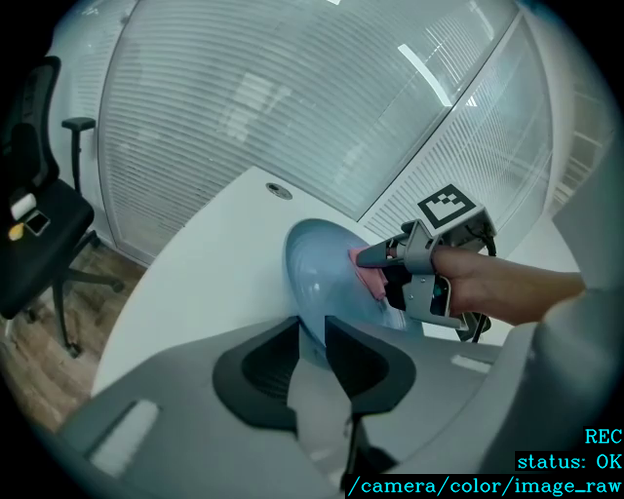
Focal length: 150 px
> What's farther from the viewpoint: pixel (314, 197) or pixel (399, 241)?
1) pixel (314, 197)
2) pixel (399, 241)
1) pixel (314, 197)
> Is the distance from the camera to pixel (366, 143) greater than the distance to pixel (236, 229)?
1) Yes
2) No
1) Yes
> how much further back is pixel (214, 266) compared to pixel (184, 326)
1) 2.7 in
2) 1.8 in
2) 1.8 in
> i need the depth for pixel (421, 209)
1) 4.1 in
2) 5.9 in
2) 5.9 in
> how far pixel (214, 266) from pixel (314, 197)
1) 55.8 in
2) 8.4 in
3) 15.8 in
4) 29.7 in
3) 15.8 in
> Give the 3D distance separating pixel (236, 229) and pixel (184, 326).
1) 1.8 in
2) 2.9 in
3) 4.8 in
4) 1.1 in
3) 4.8 in
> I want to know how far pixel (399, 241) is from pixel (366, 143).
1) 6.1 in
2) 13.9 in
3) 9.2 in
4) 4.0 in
2) 13.9 in
